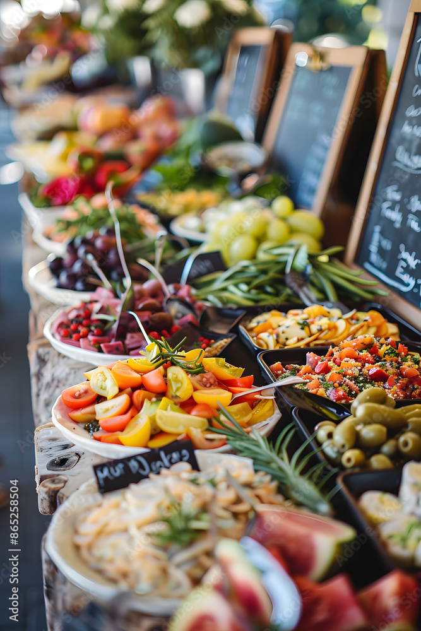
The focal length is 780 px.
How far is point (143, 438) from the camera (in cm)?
74.7
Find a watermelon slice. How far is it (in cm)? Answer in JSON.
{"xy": [302, 539], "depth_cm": 61.0}
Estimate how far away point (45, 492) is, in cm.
73.1
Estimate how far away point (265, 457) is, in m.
0.704
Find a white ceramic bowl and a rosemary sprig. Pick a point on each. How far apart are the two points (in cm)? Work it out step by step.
White ceramic bowl: at (123, 450), depth ≈ 73.7 cm
Rosemary sprig: at (281, 463), depth ≈ 68.8 cm
Gap in the image plane ≈ 14.6 cm
Depth gap = 73.7 − 68.8 = 4.9 cm
Straight-line distance = √(gap in the image plane² + depth gap²) = √(14.6² + 4.9²) = 15.4 cm
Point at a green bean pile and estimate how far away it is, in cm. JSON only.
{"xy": [275, 285], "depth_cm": 112.7}
